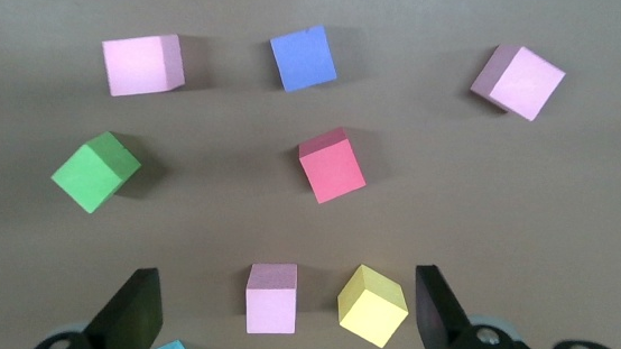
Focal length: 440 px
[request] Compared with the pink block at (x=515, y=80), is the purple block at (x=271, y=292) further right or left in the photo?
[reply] left
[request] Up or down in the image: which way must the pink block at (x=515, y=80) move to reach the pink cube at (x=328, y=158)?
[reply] down
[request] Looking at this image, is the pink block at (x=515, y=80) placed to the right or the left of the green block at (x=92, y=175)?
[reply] right
